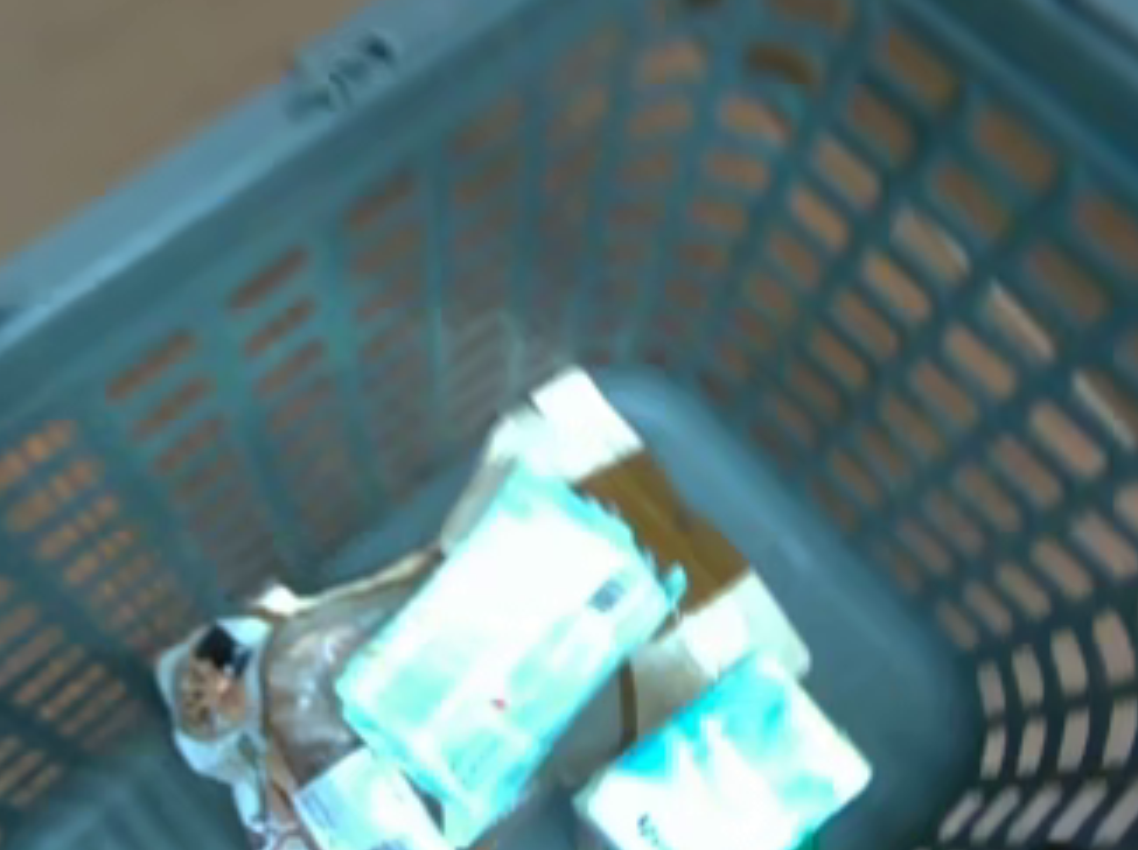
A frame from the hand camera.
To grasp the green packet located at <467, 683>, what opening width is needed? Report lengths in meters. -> 0.069m
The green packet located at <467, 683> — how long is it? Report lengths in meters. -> 0.120m
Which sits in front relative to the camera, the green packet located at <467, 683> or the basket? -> The basket
